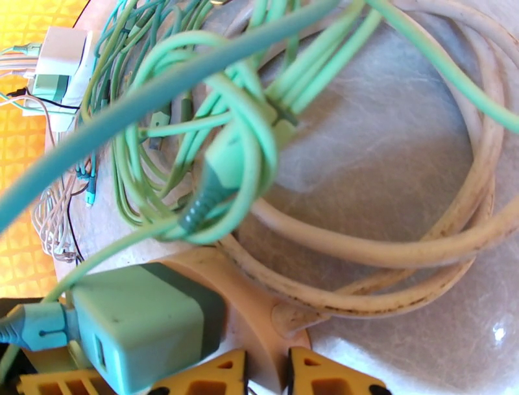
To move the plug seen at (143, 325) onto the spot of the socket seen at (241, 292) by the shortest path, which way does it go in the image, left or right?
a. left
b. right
b
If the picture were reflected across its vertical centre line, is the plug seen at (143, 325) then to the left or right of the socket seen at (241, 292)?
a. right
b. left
a
